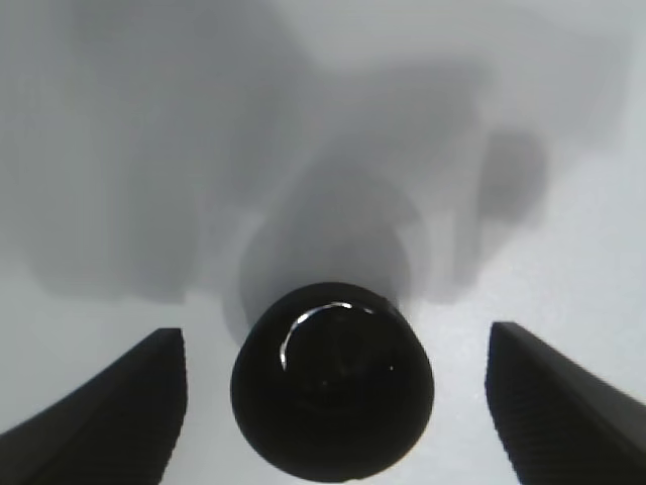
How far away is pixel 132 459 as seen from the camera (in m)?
0.08

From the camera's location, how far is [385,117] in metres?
0.14

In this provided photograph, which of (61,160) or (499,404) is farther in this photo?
(61,160)

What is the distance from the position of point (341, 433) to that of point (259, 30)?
0.352 feet

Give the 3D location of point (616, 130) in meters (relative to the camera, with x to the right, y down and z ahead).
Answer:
(0.080, -0.026, 0.139)

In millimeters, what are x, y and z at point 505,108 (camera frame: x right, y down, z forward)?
(49, -31, 137)

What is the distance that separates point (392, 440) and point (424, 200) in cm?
6.4

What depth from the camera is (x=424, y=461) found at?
0.16m

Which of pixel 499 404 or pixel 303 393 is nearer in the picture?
pixel 499 404

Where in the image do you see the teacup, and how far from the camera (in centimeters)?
(333,395), 13.6 centimeters

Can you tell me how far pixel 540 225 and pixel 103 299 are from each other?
0.13 m

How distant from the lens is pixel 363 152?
0.14 m

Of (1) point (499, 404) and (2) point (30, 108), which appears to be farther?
(2) point (30, 108)

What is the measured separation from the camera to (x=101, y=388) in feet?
0.29

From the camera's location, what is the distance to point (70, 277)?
0.14 metres

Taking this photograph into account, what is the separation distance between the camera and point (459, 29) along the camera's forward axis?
13.3cm

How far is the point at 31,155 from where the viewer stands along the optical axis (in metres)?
0.14

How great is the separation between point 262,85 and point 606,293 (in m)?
0.11
